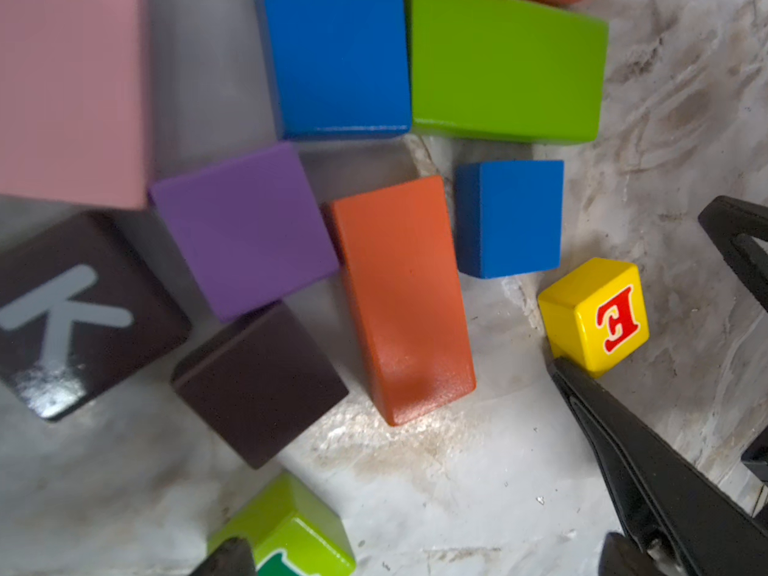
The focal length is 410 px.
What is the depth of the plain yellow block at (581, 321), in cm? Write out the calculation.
True span ≈ 3.4 cm
Opposite edges: (546, 331), (645, 304)
Apparent span = √((645 − 546)² + (331 − 304)²) = 103 px
Distance = focal length × true span ÷ apparent span = 410 × 3.4 ÷ 103 = 13.5 cm
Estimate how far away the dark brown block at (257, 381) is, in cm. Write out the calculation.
True span ≈ 3.0 cm
Opposite edges: (219, 333), (300, 434)
Apparent span = √((300 − 219)² + (434 − 333)²) = 129 px
Distance = focal length × true span ÷ apparent span = 410 × 3.0 ÷ 129 = 9.5 cm
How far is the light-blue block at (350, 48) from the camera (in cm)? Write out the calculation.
True span ≈ 3.0 cm
Opposite edges: (265, 54), (407, 44)
Apparent span = √((407 − 265)² + (54 − 44)²) = 142 px
Distance = focal length × true span ÷ apparent span = 410 × 3.0 ÷ 142 = 8.7 cm
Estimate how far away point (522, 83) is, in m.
0.106
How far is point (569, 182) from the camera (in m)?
0.139
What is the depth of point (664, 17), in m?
0.139
